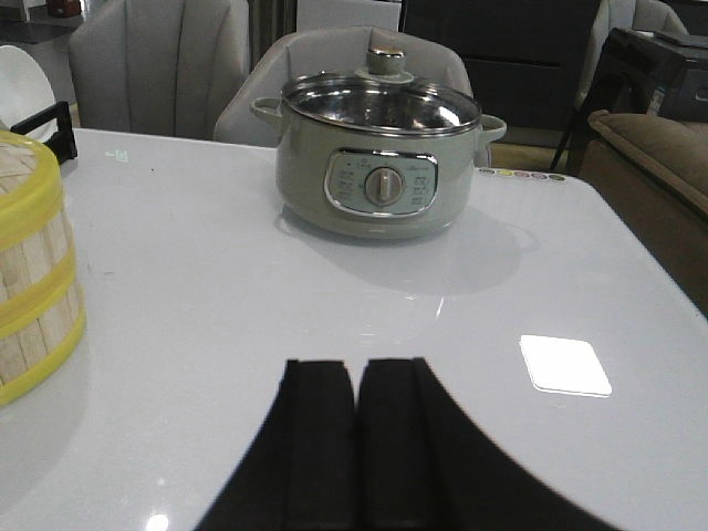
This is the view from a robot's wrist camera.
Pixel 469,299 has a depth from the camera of 55.4 centimetres.
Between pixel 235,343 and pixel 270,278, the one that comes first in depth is pixel 235,343.
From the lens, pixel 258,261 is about 58.1 centimetres away.
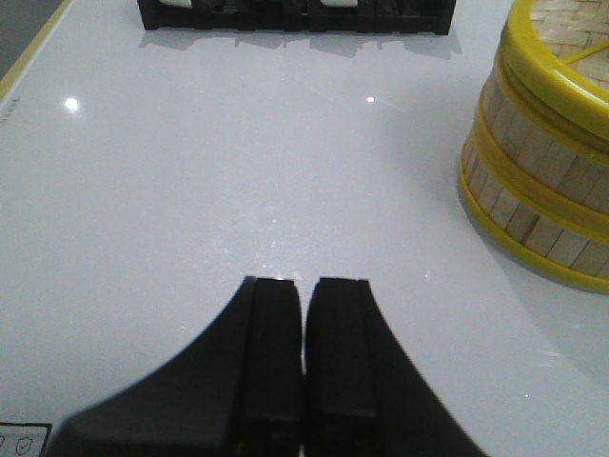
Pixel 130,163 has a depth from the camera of 45.6 centimetres.
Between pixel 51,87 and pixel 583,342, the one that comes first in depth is pixel 583,342.
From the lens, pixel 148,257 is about 38.2 centimetres away.
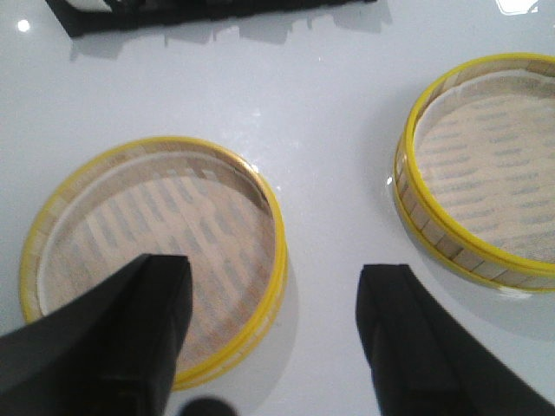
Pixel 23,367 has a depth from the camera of 6.5 centimetres.
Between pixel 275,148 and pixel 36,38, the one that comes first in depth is pixel 275,148.
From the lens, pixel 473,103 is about 43.1 centimetres away.
